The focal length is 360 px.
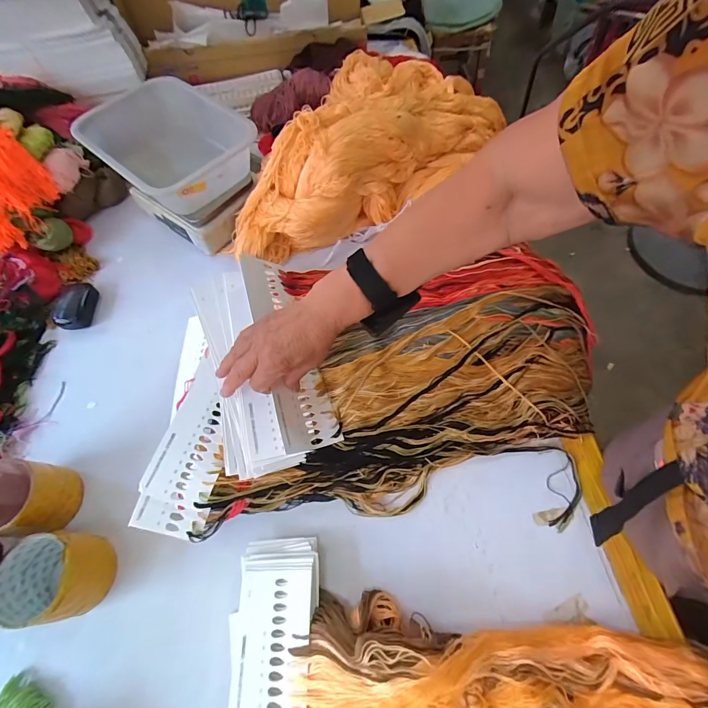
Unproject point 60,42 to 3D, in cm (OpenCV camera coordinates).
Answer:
(-56.4, -59.7, 69.6)

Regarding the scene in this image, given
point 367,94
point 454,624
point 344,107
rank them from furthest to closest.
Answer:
point 367,94, point 344,107, point 454,624

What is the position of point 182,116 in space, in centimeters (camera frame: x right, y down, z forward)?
(-32.0, -44.3, 67.8)

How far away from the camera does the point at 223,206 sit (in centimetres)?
62.2

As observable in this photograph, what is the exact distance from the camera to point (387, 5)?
89.0cm

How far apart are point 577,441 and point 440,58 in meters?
1.980

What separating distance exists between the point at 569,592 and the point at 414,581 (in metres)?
0.169

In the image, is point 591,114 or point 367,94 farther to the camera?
point 367,94

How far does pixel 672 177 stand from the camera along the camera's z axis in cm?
18.2

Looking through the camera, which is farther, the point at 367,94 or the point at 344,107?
the point at 367,94

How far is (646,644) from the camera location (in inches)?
14.33

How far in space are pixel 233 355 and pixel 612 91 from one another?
372 mm

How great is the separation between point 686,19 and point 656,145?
49 mm

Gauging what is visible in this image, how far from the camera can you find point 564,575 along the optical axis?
0.406 metres

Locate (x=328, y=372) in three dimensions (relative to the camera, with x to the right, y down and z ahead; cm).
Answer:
(-3.2, 2.4, 46.7)

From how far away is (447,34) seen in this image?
1592mm

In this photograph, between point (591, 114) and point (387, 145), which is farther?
point (387, 145)

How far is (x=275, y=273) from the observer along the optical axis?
0.520 meters

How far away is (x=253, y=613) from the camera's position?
37.5 cm

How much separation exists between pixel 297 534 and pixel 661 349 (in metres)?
1.541

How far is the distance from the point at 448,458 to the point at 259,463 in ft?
0.757

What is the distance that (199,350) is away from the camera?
51.4 cm

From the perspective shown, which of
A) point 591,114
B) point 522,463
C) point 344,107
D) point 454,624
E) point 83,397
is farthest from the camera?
point 344,107
